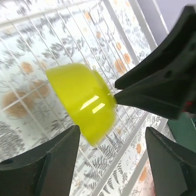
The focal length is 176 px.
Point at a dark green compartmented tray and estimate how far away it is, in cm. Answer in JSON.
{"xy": [195, 134], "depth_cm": 51.7}
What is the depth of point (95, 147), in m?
0.342
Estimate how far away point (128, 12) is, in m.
0.513
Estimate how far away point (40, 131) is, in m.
0.271
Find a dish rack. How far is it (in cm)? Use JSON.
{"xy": [18, 27], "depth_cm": 27.4}
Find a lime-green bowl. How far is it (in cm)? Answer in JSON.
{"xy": [83, 101], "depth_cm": 17.8}
